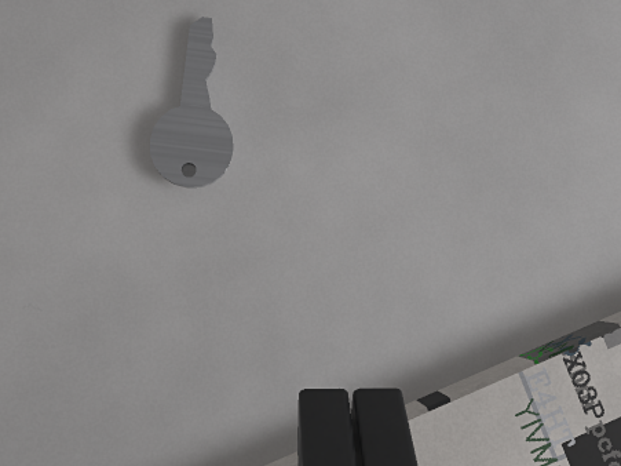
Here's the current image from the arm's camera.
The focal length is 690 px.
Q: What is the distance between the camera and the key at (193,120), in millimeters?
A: 185 mm.
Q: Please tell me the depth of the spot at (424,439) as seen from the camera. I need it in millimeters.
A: 181 mm.
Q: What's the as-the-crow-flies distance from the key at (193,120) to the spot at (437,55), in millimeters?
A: 73 mm.
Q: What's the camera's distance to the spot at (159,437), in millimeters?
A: 183 mm.
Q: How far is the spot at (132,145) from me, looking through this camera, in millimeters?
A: 186 mm.
